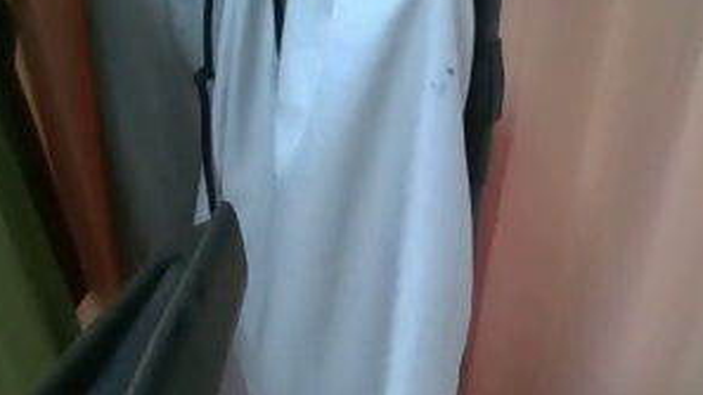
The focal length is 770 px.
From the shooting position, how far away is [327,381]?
1.546 ft

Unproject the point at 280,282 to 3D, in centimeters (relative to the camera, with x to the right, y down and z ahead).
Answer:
(-4.1, 5.1, 46.4)

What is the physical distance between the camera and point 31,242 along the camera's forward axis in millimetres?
544

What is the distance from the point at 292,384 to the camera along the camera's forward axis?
1.622 ft

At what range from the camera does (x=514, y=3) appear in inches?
24.94

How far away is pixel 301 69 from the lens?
15.69 inches

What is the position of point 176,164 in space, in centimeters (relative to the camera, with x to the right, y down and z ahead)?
(-15.0, -2.7, 71.1)

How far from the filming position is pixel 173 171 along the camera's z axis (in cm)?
71.5

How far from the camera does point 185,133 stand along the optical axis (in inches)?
27.27

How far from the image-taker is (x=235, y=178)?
0.48 meters

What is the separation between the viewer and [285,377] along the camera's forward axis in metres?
0.50
